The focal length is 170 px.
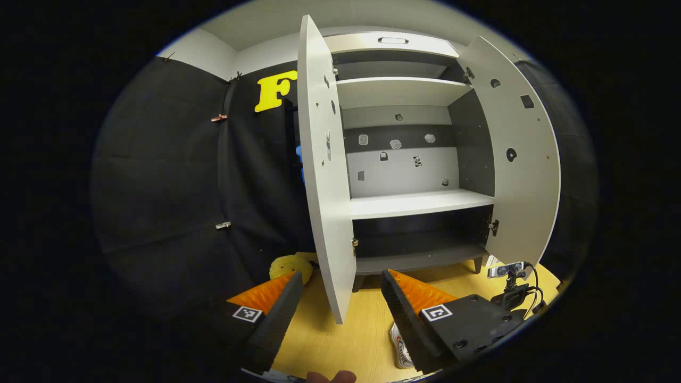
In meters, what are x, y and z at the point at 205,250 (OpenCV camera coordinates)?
(-0.689, 0.328, 0.618)

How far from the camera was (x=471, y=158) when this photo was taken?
0.50 metres

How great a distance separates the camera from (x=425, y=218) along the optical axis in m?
0.68

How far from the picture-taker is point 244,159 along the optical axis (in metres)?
0.83

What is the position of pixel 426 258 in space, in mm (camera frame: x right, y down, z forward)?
(283, 241, 470)

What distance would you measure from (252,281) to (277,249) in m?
0.34

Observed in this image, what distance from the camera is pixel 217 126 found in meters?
0.78

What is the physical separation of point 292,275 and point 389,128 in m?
0.70

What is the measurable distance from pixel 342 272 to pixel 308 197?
7.97 inches

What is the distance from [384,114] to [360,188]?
38.2 centimetres

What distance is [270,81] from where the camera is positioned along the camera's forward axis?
791 mm

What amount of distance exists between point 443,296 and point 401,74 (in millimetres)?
871

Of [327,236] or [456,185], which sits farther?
[456,185]

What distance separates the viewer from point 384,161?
683 millimetres

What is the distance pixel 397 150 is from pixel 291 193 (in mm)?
587

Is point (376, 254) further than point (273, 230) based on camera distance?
No

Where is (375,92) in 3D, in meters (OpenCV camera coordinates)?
(0.125, -0.407, 0.494)

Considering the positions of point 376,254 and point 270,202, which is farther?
point 270,202

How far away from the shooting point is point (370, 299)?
0.47 metres

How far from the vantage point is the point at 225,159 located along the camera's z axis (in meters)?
0.80

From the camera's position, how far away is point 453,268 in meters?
0.51

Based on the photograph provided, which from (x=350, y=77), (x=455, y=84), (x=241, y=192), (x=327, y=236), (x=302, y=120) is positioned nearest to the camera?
(x=302, y=120)

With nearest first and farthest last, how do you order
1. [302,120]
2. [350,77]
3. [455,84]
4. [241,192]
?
[302,120], [455,84], [350,77], [241,192]
